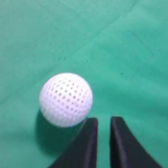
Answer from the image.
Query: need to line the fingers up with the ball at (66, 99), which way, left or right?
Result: left
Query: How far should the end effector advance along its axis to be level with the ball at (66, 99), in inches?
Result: 1.7
